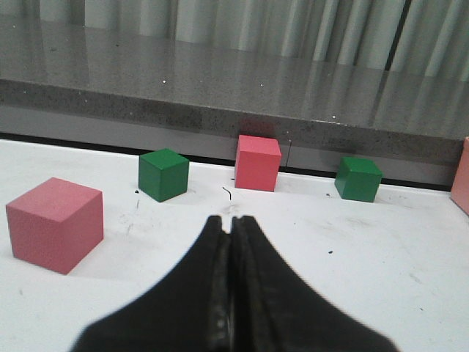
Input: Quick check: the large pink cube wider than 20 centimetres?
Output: no
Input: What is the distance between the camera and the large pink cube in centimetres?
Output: 31.6 centimetres
